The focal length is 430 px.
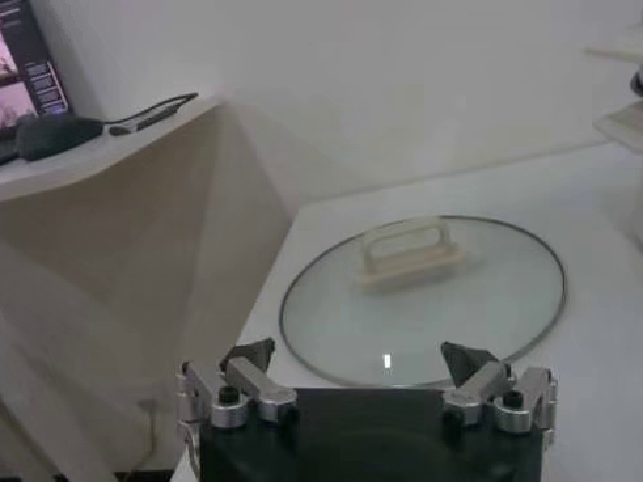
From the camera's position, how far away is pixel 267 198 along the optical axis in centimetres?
74.5

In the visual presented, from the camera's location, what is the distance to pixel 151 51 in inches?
25.88

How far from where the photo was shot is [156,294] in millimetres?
883

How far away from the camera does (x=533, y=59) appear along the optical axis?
579 millimetres

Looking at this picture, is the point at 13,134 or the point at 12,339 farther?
the point at 12,339

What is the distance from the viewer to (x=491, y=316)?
1.192ft

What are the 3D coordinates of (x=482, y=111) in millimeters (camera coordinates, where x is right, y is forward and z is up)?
(237, 621, 189)

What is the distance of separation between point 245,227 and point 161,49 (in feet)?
1.010

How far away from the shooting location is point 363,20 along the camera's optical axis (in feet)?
1.938

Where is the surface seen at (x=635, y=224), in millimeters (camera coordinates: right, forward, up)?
(294, 386, 15)

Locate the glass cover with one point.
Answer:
[427, 295]

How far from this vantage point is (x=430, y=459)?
5.17 inches

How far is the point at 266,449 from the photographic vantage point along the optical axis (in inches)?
5.43

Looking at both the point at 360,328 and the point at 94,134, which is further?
the point at 94,134

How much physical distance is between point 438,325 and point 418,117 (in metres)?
0.375

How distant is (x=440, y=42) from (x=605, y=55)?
0.337 metres

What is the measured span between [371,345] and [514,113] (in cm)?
43.8

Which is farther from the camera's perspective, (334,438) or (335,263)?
(335,263)
